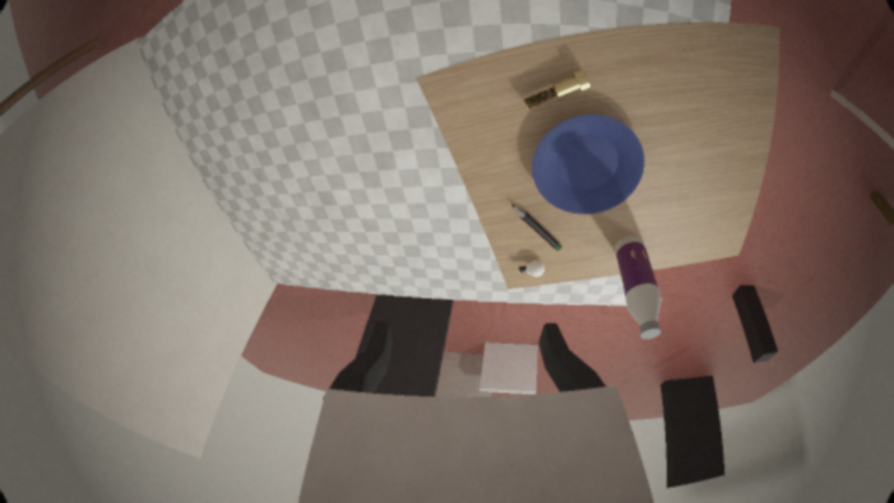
Input: Estimate the distance between the camera and the surface at (x=456, y=4). Use millimetres. Leave out the unit.
Output: 266
Input: Please identify which of the bulb @ (x=532, y=268) and the plate @ (x=588, y=164) is closest to the gripper fingertips.
Output: plate
Input: For the bottle @ (x=639, y=284), what's the left/right correction for the gripper? Use millimetres. Leave out the unit. Use signs: + is left.
Output: -268
Input: The gripper must shift which way to line up with the marker @ (x=538, y=228), left or right?
Output: right
